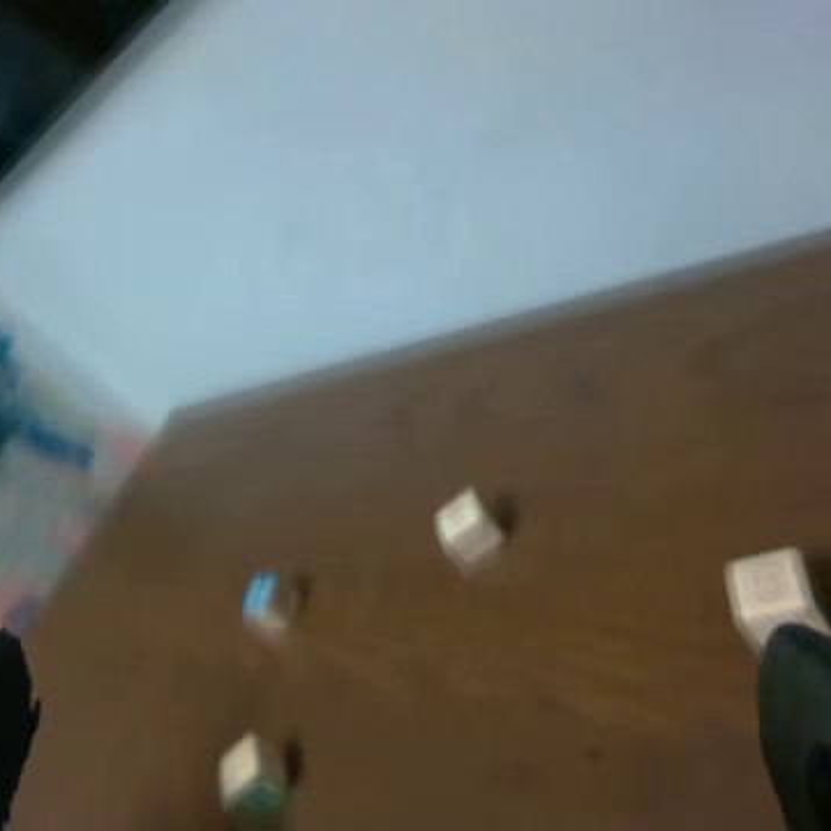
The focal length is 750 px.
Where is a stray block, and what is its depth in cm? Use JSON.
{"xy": [772, 599], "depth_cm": 32.5}
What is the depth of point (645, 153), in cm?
54.0
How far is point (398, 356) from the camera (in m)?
0.775
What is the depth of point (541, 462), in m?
0.527
